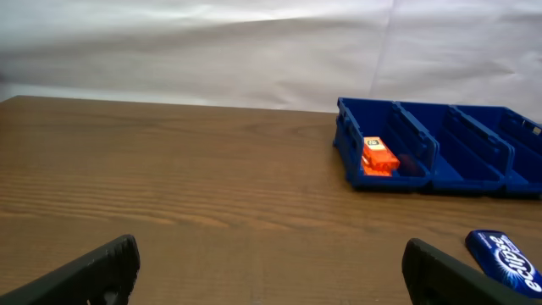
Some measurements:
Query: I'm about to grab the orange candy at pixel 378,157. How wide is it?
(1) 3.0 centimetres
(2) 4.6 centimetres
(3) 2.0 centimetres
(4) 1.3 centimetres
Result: 2
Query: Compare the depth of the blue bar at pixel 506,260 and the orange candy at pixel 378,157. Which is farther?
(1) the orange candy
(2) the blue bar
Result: 1
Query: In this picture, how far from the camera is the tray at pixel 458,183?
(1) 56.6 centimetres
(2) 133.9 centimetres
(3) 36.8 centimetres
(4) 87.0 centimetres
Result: 3
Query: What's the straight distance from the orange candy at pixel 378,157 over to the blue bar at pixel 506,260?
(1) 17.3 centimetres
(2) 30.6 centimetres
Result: 1
